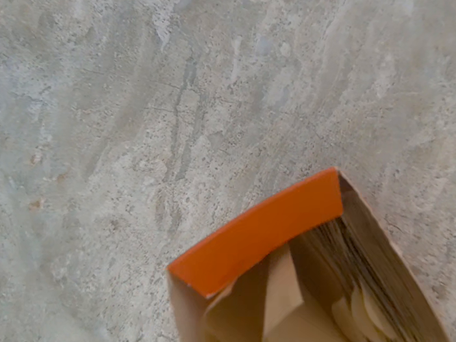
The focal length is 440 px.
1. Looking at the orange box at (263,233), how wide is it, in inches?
0.5in.
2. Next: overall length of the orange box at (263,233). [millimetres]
49mm.
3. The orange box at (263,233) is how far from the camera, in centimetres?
11.7cm.
